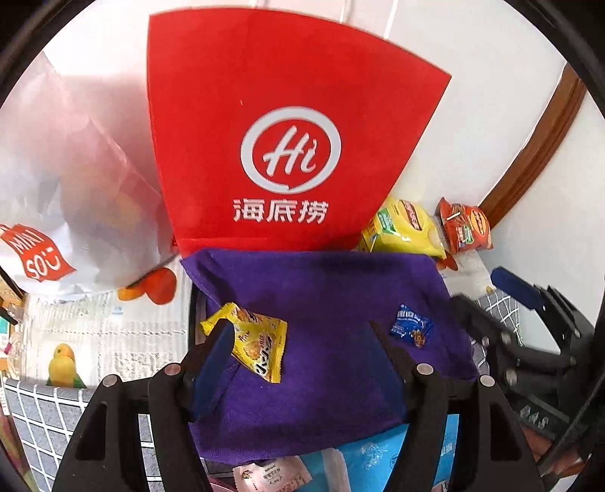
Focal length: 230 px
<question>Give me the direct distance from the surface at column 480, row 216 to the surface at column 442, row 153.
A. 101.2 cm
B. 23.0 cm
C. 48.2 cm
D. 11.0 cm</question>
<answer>B</answer>
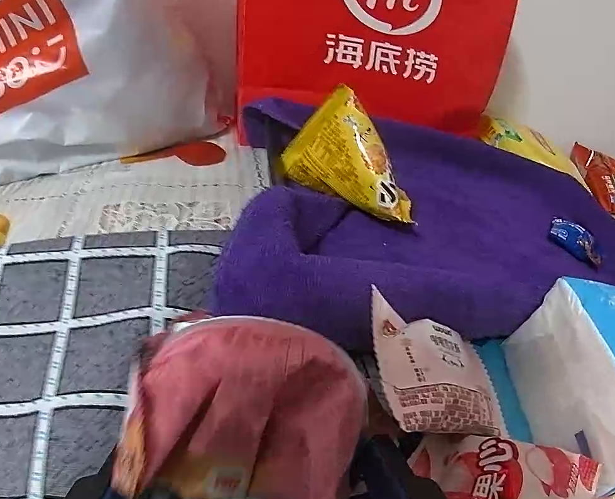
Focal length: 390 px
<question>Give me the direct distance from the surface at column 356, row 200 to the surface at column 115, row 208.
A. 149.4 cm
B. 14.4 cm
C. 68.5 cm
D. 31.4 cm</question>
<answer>B</answer>
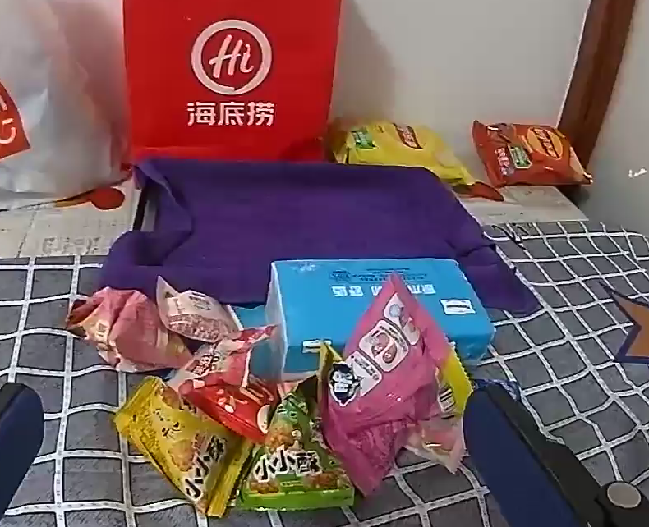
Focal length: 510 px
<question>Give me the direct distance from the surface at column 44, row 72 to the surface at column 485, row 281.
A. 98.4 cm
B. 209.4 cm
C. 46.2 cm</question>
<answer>C</answer>
